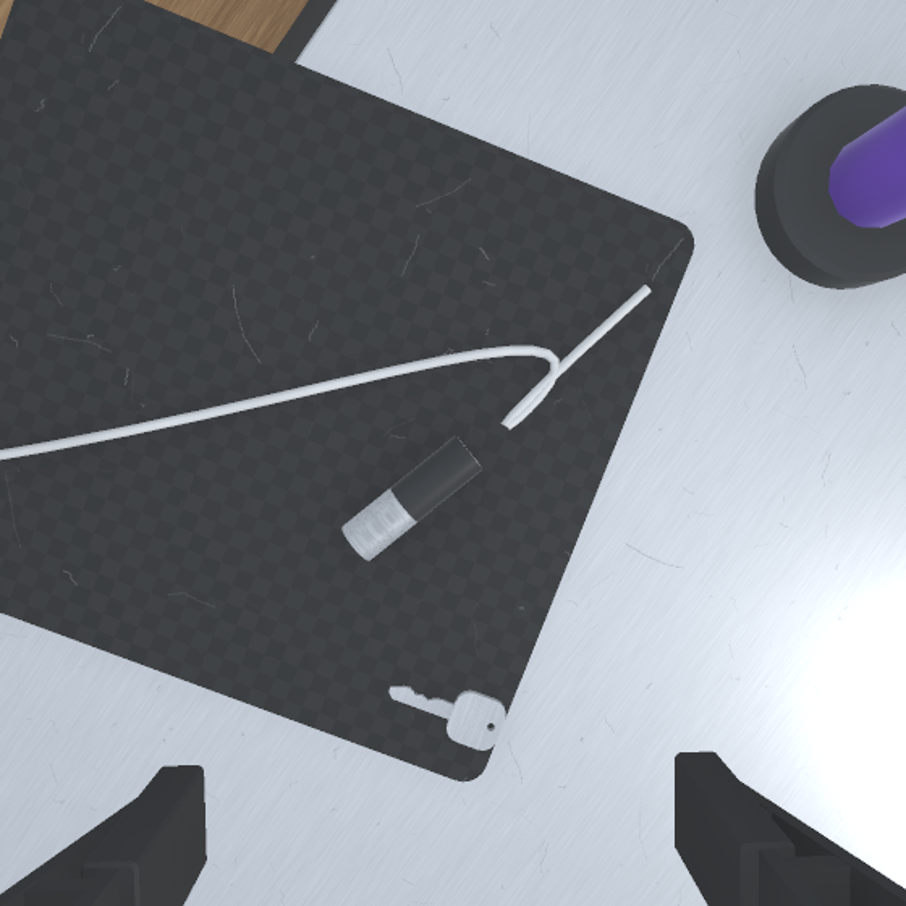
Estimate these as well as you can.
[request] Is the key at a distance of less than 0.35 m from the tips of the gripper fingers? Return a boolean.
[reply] True
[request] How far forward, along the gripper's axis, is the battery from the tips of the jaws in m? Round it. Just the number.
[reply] 0.19
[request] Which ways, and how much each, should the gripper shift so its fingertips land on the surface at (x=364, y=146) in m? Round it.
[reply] 0.04 left, 0.20 up and 0.21 forward
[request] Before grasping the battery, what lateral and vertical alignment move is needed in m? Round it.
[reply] 0.01 left and 0.04 up
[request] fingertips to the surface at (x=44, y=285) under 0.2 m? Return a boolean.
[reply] False
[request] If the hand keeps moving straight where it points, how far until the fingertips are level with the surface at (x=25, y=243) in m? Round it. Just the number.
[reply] 0.21
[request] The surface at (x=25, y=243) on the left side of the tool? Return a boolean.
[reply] True
